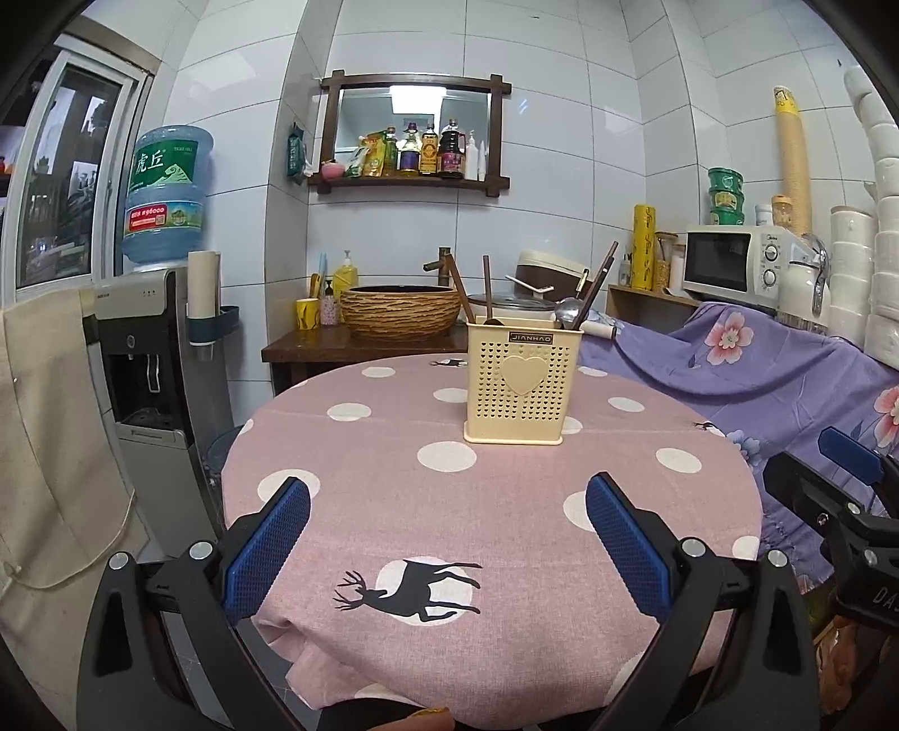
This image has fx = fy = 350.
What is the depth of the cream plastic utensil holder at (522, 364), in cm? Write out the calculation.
Physical size ≈ 13.0 cm
Edges: (468, 379), (572, 383)
Size in the image = √((572 − 468)² + (383 − 379)²) = 104 px
Distance = focal length × physical size / size in the image = 350 × 13.0 / 104 = 43.8 cm
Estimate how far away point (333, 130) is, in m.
1.05
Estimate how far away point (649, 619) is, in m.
0.17
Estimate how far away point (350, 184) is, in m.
1.12
